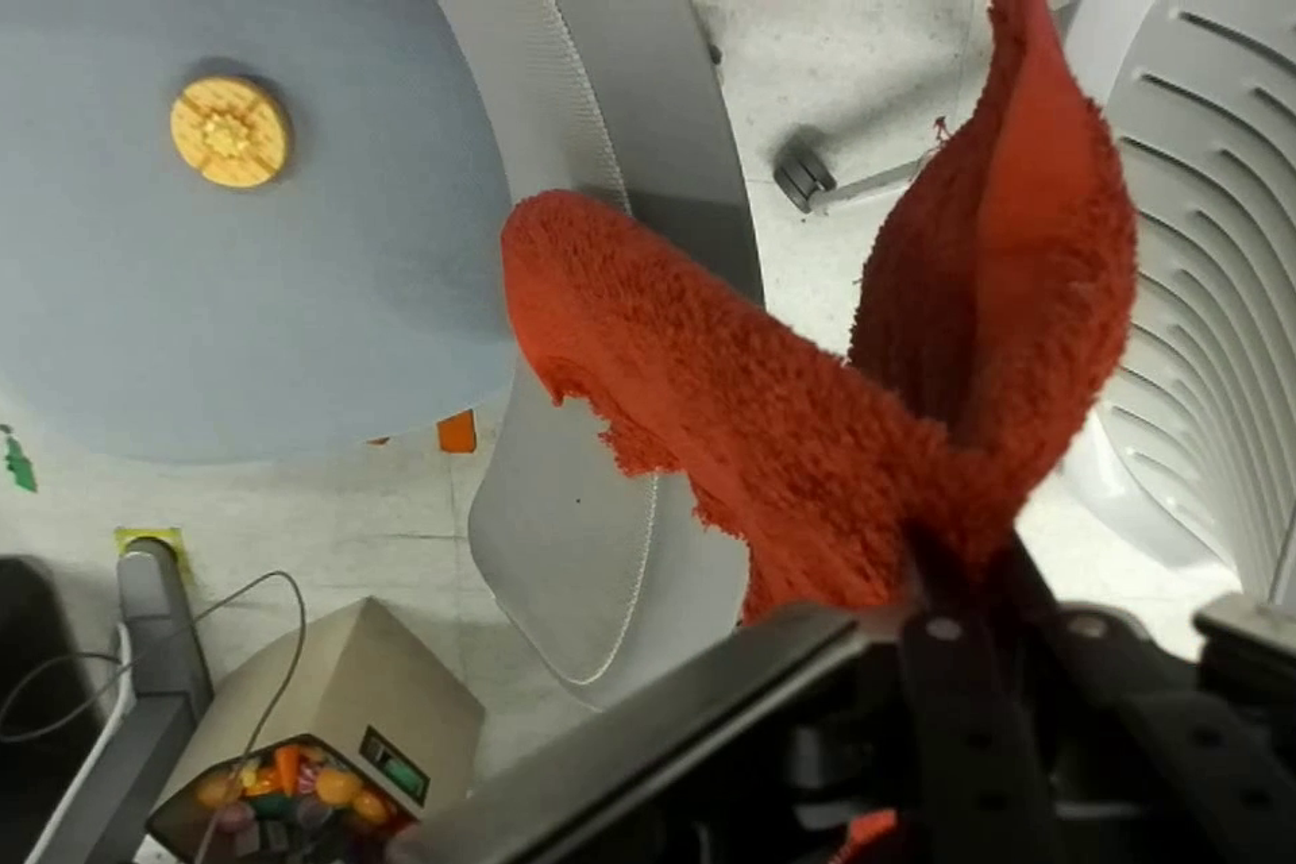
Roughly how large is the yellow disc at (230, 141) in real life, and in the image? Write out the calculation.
Actual size ≈ 7.1 cm
Opposite edges: (230, 77), (230, 186)
Apparent size = 186 - 77 = 109 px
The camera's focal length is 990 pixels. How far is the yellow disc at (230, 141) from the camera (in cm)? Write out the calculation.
Distance = focal length · actual size / apparent size = 990 · 7.1 / 109 = 64.5 cm
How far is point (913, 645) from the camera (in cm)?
12.1
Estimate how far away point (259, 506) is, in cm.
132.2
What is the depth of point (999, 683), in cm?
10.7
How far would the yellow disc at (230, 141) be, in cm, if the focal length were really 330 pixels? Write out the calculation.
Distance = focal length · actual size / apparent size = 330 · 7.1 / 109 = 21.5 cm
